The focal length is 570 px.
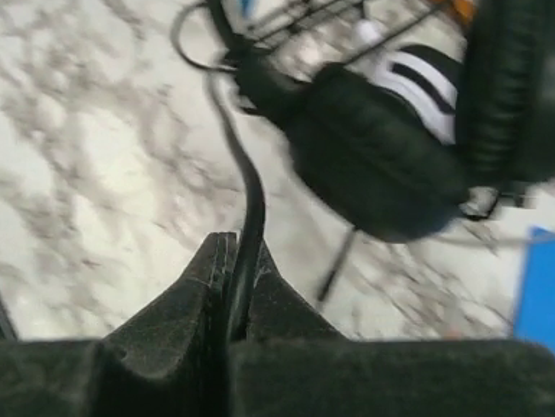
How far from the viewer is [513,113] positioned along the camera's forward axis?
234 millimetres

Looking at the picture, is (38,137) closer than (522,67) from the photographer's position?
No

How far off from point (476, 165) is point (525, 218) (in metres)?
0.301

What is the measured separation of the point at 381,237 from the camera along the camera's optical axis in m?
0.258

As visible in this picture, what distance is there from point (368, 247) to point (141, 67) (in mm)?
282

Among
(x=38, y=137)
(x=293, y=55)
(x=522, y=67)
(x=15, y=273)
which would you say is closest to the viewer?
(x=522, y=67)

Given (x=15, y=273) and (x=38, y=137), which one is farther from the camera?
(x=38, y=137)

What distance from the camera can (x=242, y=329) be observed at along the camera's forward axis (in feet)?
0.272

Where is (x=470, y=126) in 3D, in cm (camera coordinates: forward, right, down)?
(24.5, 8.4, -3.6)

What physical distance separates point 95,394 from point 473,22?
271 mm

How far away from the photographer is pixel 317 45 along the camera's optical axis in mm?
569

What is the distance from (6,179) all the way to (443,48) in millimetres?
446

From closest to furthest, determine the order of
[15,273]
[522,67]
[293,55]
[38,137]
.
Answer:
[522,67] → [15,273] → [38,137] → [293,55]

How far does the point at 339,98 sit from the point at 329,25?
0.364m

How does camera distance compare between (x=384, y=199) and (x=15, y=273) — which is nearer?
(x=384, y=199)

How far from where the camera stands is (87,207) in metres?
0.503

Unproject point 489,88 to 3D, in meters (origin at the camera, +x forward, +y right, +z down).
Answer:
(0.236, 0.089, -0.050)

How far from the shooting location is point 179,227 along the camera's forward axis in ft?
1.639

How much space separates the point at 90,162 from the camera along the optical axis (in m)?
0.517

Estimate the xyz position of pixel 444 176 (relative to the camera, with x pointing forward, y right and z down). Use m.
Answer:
(0.238, 0.070, -0.014)

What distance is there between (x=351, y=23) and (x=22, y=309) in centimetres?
41.5

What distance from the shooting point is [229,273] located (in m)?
0.108

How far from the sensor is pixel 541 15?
8.94 inches
